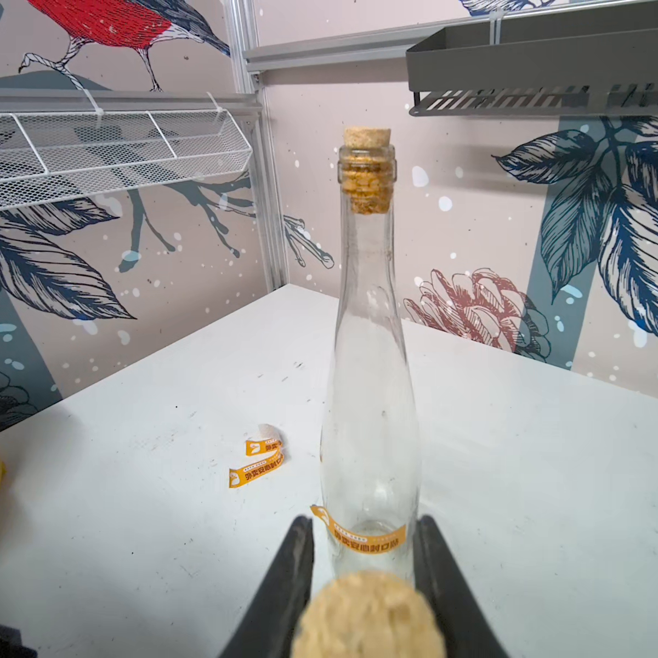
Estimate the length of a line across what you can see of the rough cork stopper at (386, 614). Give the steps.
Real size ≈ 2.3 cm
Endpoints: (303, 614), (432, 614)
Apparent size = 432 − 303 = 129 px
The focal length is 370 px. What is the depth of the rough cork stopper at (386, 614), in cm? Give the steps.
Depth = focal length × real size ÷ apparent size = 370 × 2.3 ÷ 129 = 6.6 cm
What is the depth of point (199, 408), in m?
0.509
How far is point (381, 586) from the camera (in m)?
0.071
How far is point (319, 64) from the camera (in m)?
0.637
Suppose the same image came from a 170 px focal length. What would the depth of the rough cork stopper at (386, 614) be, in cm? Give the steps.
Depth = focal length × real size ÷ apparent size = 170 × 2.3 ÷ 129 = 3.0 cm
